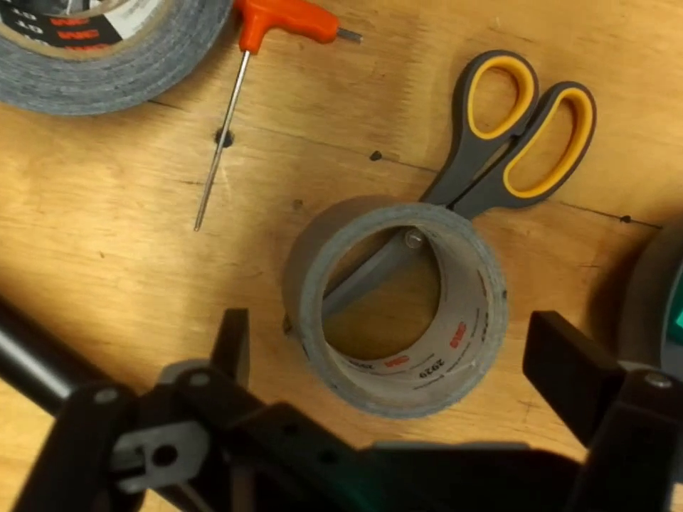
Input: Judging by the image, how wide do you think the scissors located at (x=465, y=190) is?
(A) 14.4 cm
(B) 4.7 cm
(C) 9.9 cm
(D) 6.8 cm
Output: D
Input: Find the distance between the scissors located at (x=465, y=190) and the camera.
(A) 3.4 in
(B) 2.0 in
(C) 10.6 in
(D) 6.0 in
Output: C
